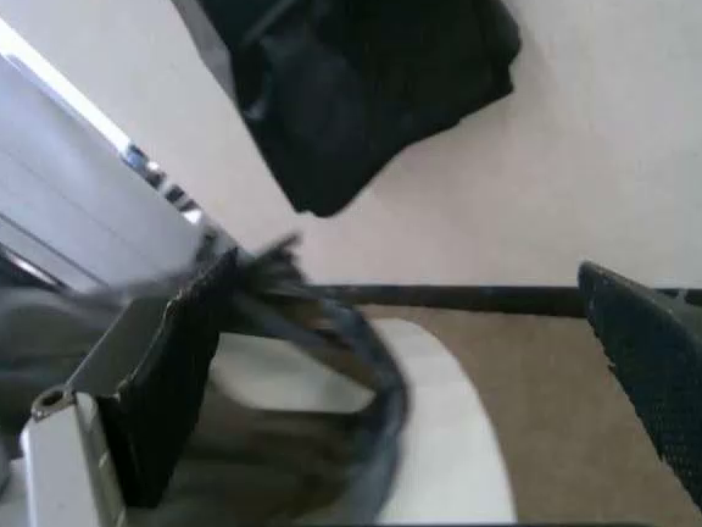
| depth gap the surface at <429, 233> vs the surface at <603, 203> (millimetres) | 180 |
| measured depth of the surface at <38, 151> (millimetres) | 1075 |
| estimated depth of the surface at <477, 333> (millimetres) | 661 |
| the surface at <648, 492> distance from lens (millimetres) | 434 |
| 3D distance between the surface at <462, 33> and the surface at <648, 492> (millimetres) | 431 |
